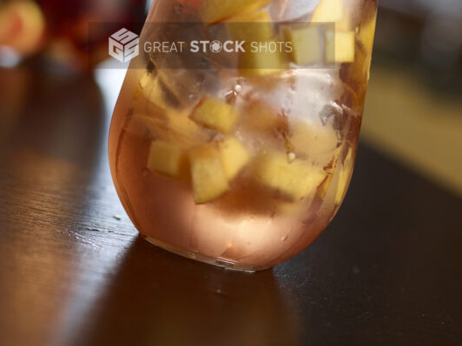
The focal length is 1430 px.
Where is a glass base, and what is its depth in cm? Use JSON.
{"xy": [204, 258], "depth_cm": 50.5}
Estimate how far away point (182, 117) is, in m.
0.497
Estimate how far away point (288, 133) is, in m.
0.496
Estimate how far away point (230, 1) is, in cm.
49.1
